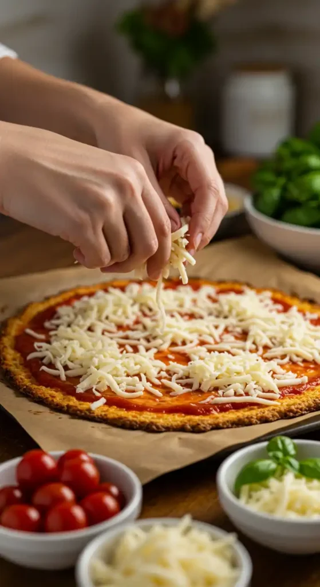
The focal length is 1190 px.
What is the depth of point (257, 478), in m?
0.71
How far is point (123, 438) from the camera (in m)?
0.81
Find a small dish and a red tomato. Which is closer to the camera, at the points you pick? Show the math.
Small dish: pixel (234, 214), depth ~ 118.9 cm
Red tomato: pixel (35, 470), depth ~ 71.4 cm
Comparison: 71.4 < 118.9
Answer: red tomato
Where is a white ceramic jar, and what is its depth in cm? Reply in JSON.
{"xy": [256, 110], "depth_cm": 158.5}
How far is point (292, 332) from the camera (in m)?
0.94
